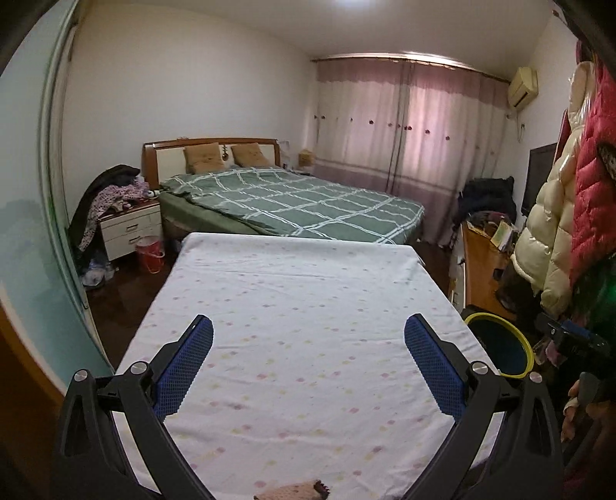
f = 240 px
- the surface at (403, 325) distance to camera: 39 centimeters
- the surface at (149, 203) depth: 168 centimeters
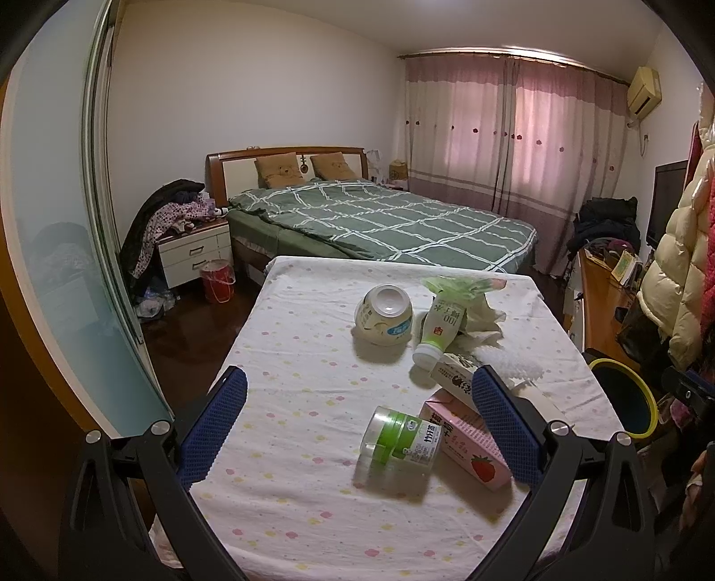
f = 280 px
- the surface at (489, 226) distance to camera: 183 centimeters
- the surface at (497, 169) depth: 262 centimeters
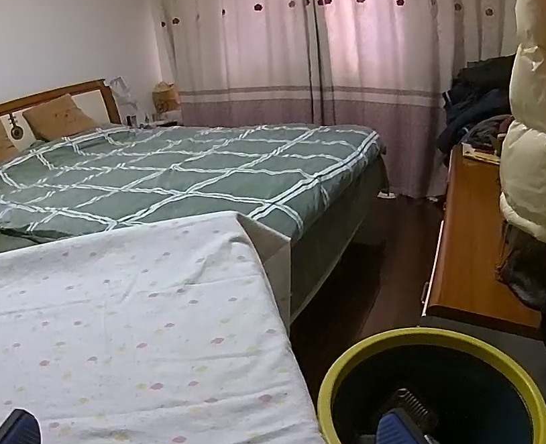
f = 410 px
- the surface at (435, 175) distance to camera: 282 centimeters
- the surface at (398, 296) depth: 183 centimeters
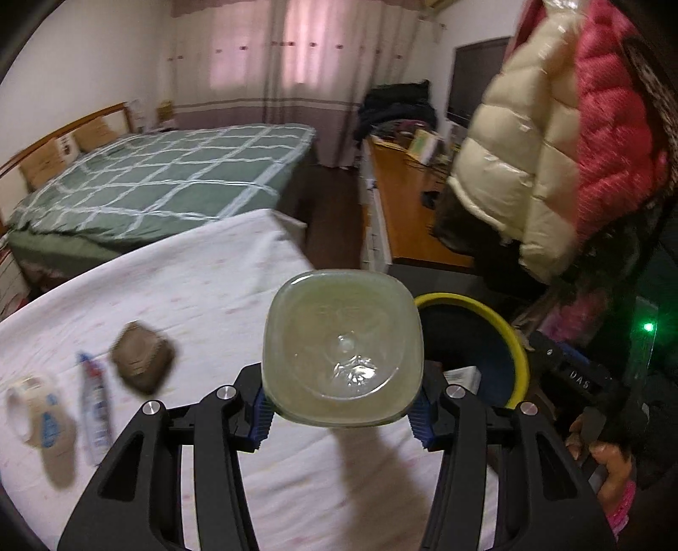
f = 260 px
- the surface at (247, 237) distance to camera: 36 centimeters
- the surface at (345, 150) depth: 261 centimeters
